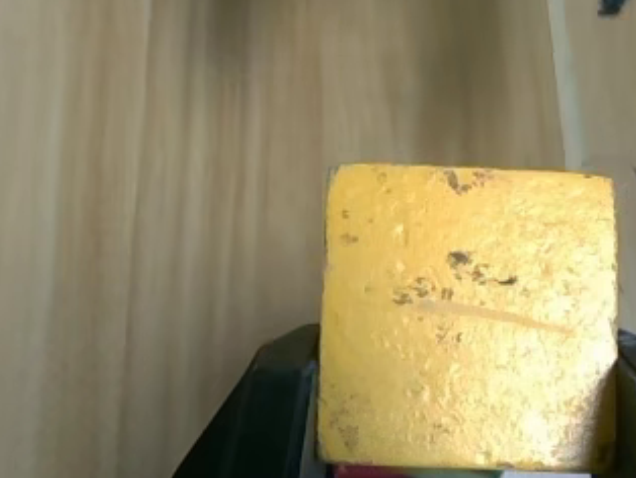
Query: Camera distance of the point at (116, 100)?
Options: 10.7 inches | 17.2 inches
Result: 10.7 inches
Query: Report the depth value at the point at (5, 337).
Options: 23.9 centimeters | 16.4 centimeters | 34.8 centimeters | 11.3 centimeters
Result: 23.9 centimeters
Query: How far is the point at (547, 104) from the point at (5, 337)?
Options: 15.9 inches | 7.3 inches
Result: 7.3 inches
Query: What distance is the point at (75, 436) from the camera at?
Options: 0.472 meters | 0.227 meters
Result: 0.227 meters
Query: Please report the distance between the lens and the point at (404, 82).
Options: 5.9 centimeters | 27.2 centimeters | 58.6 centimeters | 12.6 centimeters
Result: 27.2 centimeters
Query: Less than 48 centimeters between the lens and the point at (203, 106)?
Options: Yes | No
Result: Yes
